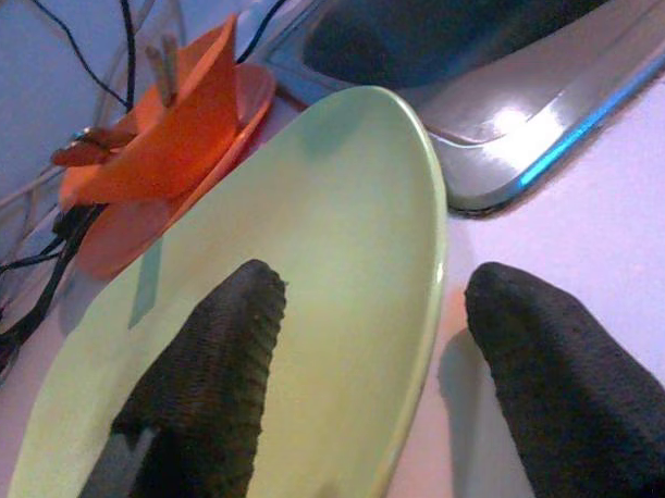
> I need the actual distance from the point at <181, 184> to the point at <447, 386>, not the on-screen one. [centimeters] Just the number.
24.0
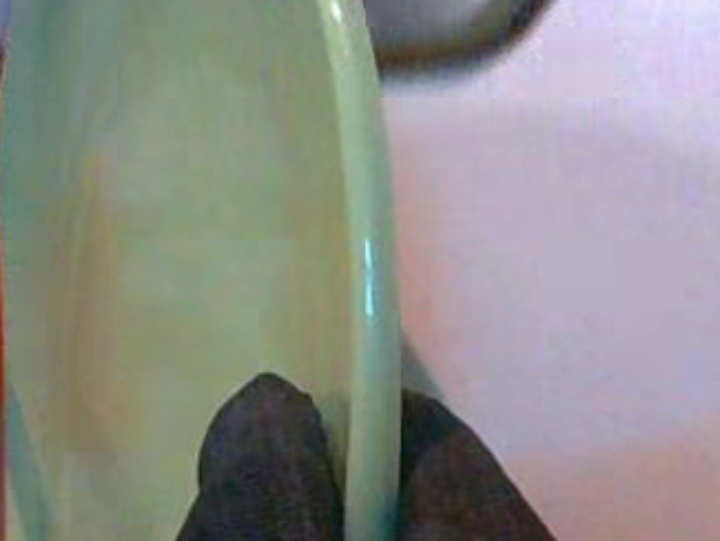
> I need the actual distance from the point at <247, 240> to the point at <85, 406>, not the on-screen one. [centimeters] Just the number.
9.2
